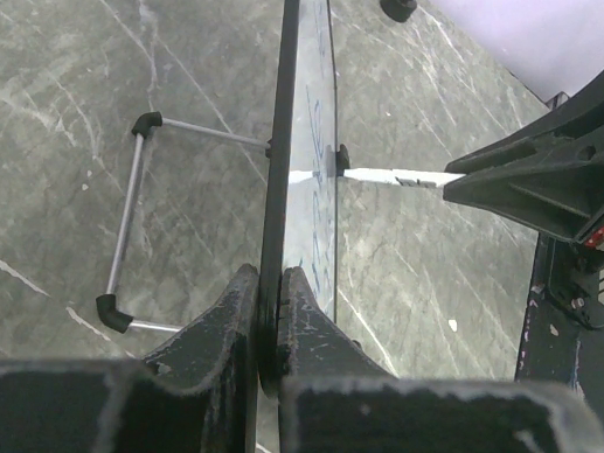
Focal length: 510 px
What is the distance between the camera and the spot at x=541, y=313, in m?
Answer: 0.488m.
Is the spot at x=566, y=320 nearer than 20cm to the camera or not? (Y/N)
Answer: N.
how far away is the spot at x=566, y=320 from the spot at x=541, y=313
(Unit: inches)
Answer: 1.3in.
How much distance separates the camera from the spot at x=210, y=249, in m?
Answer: 0.345m.
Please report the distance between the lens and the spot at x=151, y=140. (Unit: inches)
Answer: 14.2in.
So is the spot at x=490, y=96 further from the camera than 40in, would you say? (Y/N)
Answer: N.
